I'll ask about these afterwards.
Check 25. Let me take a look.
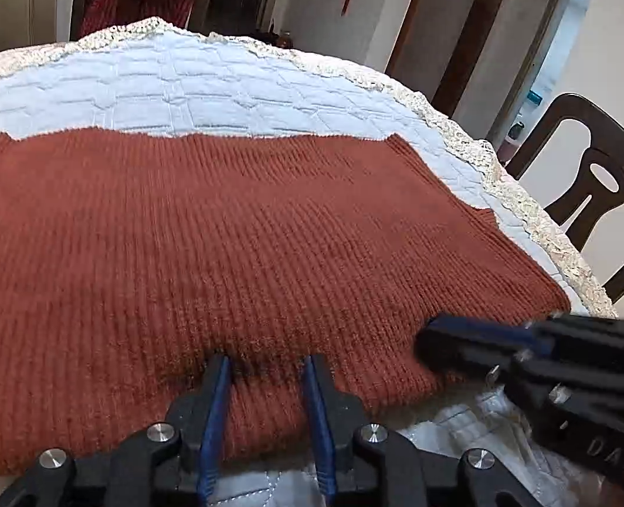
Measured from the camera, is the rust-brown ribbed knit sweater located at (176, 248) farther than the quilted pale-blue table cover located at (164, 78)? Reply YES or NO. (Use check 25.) NO
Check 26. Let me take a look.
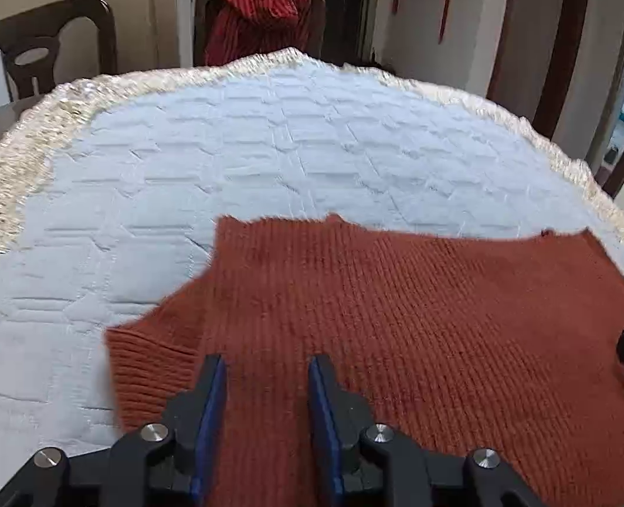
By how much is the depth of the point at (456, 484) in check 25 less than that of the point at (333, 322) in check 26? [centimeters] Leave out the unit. 8.6
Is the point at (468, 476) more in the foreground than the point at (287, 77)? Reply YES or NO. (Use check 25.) YES
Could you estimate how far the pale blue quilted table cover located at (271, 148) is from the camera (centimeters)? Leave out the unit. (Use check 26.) 30.1
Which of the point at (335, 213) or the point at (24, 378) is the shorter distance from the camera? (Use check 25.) point at (24, 378)
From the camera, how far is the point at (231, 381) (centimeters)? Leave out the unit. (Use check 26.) 12.4
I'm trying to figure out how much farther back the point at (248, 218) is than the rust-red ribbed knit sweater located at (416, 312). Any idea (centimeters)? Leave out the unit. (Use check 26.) 6.0
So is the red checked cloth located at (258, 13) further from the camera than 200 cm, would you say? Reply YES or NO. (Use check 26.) NO
